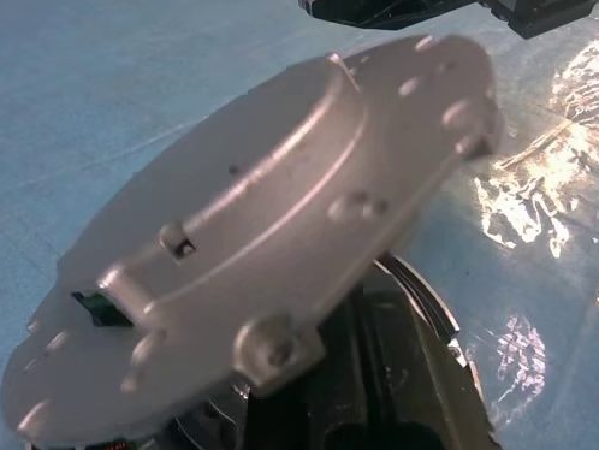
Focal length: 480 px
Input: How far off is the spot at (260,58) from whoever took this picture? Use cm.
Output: 27.4 cm.
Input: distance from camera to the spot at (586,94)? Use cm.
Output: 29.2 cm.
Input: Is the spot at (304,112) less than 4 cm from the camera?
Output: No.
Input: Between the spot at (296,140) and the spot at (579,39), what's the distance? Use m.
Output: 0.375 m.
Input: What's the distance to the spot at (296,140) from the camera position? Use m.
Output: 0.071 m.
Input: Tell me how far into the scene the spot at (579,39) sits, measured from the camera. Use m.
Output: 0.356 m.
